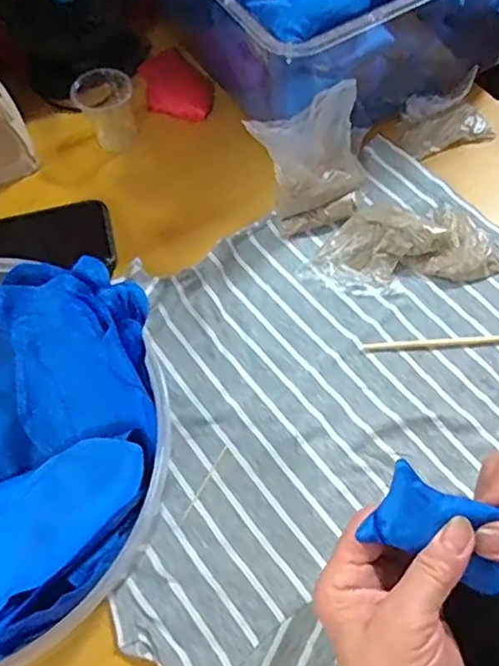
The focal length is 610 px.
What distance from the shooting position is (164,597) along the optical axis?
1.246 feet

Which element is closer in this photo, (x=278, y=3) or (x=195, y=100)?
(x=278, y=3)

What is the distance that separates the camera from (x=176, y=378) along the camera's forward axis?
1.468 feet

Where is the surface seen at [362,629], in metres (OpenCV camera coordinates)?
(0.054, 0.141, 0.288)

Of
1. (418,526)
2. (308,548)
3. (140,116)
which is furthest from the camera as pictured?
(140,116)

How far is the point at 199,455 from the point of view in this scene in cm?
41.8

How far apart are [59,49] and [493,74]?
3.559 feet

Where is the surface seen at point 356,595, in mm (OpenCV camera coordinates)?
(54, 132, 304)

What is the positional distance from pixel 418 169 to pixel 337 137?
10.0cm

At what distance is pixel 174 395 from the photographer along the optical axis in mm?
441

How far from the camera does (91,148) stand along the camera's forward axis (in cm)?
56.4

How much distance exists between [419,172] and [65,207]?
0.30m

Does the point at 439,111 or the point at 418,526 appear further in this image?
the point at 439,111

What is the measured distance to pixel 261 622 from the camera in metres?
0.37

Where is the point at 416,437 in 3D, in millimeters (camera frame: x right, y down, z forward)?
(115, 72, 412)

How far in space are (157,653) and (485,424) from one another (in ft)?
0.83

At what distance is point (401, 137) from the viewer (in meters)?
0.54

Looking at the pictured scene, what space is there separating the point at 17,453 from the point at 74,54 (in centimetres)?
37.9

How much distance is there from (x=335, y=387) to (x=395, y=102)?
26.9cm

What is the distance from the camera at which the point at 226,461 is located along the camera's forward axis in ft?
1.36

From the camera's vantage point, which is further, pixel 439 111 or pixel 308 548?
pixel 439 111

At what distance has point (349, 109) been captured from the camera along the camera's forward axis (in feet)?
1.44

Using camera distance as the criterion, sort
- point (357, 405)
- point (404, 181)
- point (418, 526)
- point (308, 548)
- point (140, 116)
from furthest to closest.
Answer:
1. point (140, 116)
2. point (404, 181)
3. point (357, 405)
4. point (308, 548)
5. point (418, 526)
